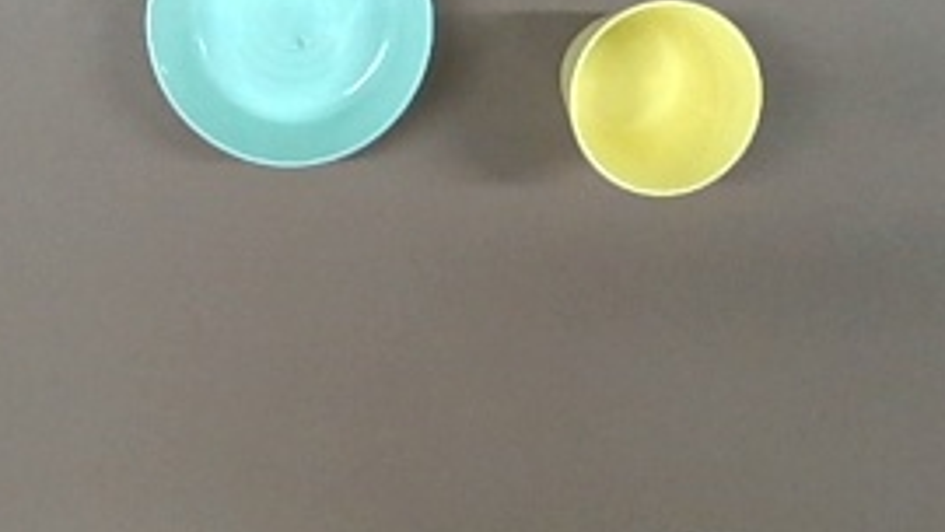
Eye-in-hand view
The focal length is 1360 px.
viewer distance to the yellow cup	0.59 m.
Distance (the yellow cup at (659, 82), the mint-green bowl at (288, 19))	0.16 m.
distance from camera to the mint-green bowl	0.61 m.
